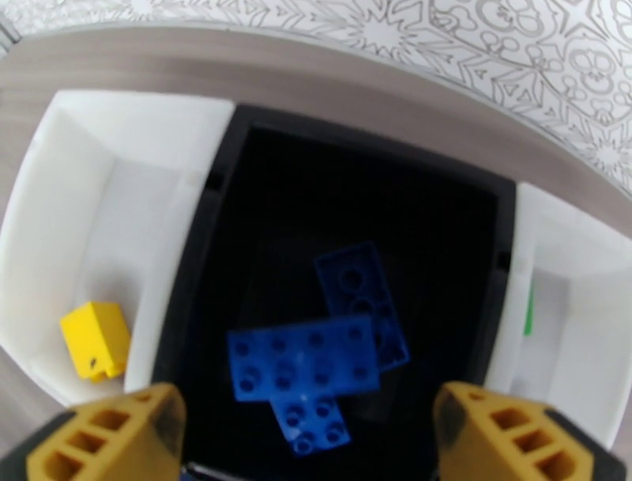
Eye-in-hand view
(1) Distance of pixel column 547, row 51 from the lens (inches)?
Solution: 5.9 in
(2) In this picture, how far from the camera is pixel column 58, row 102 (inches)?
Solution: 4.9 in
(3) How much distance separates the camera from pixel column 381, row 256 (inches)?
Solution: 7.2 in
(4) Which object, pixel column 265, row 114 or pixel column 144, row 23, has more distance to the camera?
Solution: pixel column 144, row 23
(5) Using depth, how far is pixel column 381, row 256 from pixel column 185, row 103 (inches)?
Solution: 5.1 in
